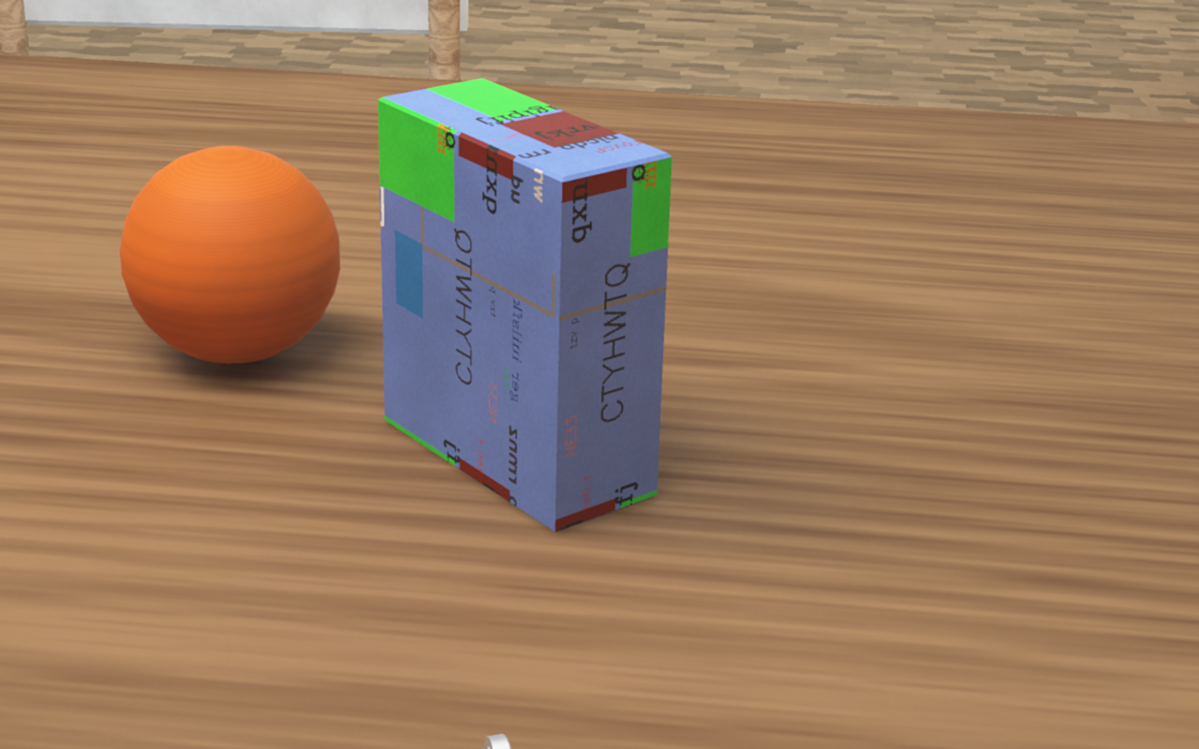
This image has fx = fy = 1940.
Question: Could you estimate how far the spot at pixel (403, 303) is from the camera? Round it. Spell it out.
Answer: Forty-six centimetres.

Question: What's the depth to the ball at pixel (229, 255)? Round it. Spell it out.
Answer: Forty-eight centimetres.

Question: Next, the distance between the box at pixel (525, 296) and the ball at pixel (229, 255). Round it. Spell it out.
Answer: Ten centimetres.

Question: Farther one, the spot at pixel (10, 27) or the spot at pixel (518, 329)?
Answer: The spot at pixel (10, 27).

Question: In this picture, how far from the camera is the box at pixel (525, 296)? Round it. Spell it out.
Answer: Forty-two centimetres.

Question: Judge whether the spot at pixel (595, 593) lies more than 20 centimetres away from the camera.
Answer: Yes.

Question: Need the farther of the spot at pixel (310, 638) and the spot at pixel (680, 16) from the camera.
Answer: The spot at pixel (680, 16).

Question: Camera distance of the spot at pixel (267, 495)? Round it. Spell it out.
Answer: Forty-five centimetres.

